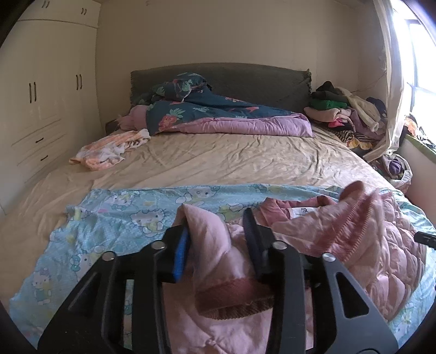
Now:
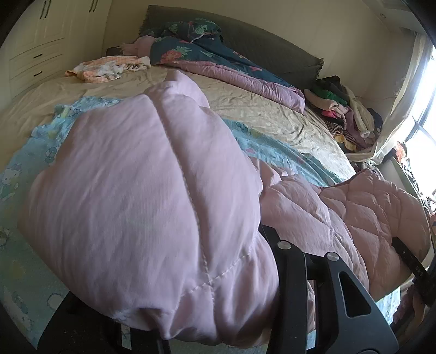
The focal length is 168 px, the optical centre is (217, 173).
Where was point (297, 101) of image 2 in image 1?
[303, 127]
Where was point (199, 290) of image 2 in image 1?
out of view
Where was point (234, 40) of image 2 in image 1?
[222, 85]
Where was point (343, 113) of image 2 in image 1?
[348, 117]
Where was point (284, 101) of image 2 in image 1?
[290, 131]
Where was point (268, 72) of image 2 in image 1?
[265, 107]
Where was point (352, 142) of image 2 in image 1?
[366, 140]
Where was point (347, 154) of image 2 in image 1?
[366, 156]
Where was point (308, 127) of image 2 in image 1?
[322, 150]
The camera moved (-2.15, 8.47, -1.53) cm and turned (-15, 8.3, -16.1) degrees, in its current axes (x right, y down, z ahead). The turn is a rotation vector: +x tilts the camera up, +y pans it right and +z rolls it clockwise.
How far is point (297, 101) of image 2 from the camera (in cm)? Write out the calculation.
Match in image 1: (303, 127)
Lens distortion: too large to triangulate
Depth ≈ 106.4 cm
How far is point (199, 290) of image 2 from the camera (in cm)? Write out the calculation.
Match in image 1: out of view, so can't triangulate
Depth ≈ 4.9 cm
